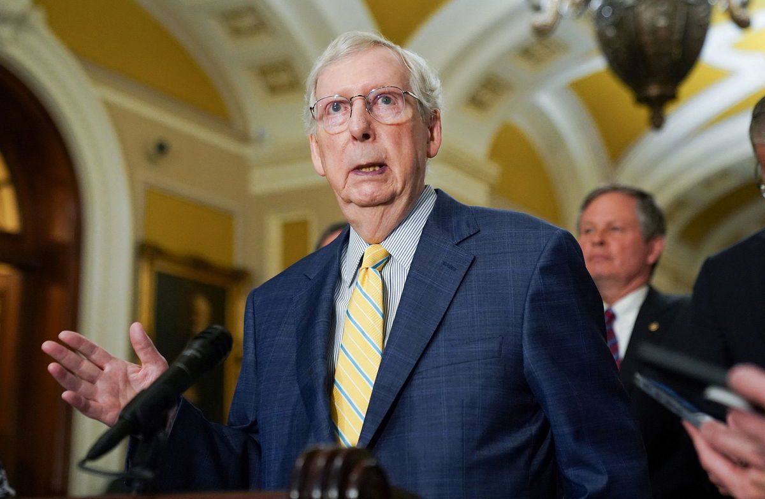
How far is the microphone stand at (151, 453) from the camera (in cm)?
151.7
